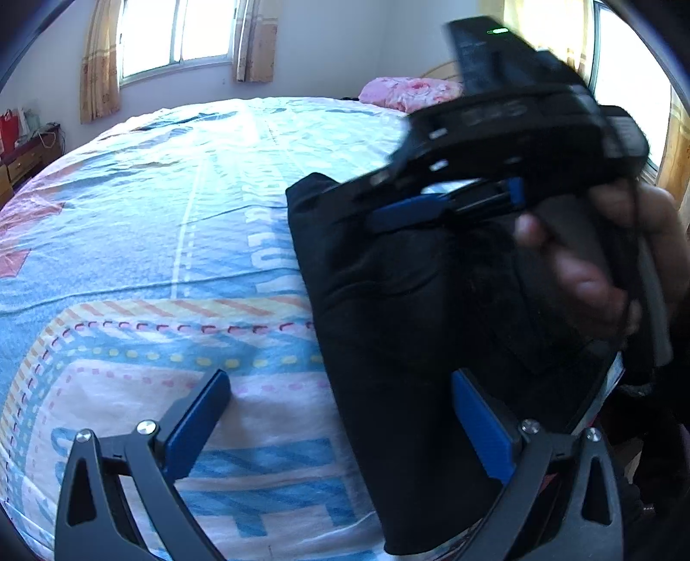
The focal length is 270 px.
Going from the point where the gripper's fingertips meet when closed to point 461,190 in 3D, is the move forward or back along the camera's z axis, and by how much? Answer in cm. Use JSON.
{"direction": "forward", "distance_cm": 2.1}

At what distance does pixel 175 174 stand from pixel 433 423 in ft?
1.138

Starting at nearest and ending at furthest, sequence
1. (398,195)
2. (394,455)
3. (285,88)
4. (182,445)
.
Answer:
(182,445) → (394,455) → (398,195) → (285,88)

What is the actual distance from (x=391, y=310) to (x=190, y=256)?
0.434ft

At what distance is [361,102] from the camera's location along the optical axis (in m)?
1.104

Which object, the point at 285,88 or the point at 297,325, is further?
the point at 285,88

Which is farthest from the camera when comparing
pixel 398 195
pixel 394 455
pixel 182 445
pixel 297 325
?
pixel 297 325

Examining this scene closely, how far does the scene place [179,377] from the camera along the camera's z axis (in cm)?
10.6

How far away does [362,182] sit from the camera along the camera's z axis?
0.113 meters

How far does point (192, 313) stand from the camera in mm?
130

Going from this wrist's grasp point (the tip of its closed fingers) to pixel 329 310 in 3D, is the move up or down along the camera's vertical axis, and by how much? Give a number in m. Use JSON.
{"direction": "up", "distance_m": 0.027}

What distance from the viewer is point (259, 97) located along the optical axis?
163.8 centimetres

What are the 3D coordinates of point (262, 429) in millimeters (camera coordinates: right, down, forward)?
(-32, 58, 101)

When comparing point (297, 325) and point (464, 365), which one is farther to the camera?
point (297, 325)

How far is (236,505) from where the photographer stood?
77 mm

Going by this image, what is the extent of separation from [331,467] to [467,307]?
102mm

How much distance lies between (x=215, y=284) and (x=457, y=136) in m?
0.142

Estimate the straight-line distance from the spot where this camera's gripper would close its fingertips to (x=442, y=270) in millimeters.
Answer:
74

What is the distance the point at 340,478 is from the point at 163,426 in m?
0.075

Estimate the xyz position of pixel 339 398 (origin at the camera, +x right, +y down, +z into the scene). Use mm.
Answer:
(1, 45, 107)

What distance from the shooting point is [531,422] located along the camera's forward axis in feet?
0.197

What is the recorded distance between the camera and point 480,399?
79 millimetres

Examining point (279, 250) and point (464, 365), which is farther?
point (279, 250)

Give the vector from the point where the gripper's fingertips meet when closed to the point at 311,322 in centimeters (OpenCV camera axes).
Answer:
(-1.3, -2.1, 0.7)

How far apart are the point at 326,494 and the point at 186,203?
0.244 meters

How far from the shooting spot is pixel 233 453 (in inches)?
3.61

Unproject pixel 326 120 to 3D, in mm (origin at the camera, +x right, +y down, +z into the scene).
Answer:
(-24, -410, 522)
